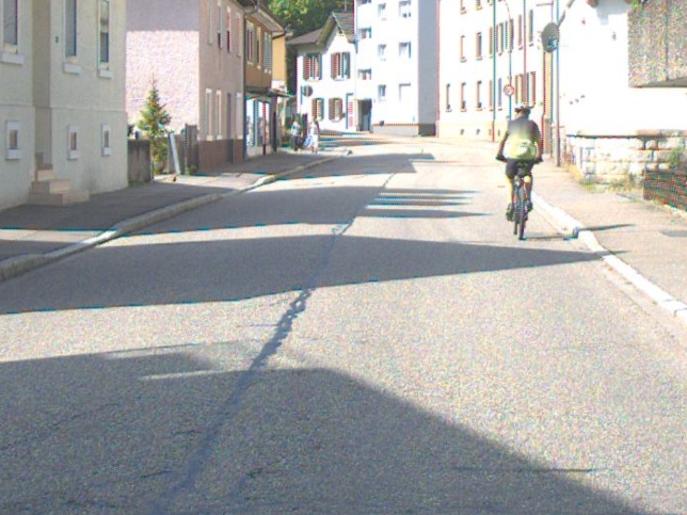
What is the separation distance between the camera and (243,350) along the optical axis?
11535 millimetres

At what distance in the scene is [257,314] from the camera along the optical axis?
45.4 feet

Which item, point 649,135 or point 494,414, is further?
point 649,135

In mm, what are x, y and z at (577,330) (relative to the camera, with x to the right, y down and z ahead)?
(1767, 522, 12965)

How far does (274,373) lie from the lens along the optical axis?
10435 mm

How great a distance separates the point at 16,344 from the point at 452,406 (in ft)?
14.6

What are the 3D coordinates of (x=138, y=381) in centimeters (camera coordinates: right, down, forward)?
(-120, 69, 1032)

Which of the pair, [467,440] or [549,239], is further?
[549,239]

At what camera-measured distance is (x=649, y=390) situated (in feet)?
33.0

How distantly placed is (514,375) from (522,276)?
683cm

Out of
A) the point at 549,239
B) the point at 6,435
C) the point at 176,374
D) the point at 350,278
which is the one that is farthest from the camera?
the point at 549,239

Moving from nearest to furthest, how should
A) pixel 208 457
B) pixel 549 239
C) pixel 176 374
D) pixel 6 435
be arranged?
pixel 208 457 < pixel 6 435 < pixel 176 374 < pixel 549 239

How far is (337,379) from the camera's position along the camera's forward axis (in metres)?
10.3

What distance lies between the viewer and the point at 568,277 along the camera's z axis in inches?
684

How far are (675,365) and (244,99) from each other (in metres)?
50.4

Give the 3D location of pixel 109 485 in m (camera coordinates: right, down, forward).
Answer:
(-0.98, 0.91, 7.40)

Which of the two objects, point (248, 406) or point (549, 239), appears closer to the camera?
point (248, 406)

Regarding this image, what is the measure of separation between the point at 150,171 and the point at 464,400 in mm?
31989

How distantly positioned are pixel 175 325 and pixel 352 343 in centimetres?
200

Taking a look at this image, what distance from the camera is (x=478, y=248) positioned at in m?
21.2

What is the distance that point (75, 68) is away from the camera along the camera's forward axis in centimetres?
3270

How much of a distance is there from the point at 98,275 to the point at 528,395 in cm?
989

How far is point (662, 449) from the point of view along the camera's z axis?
8.19 m
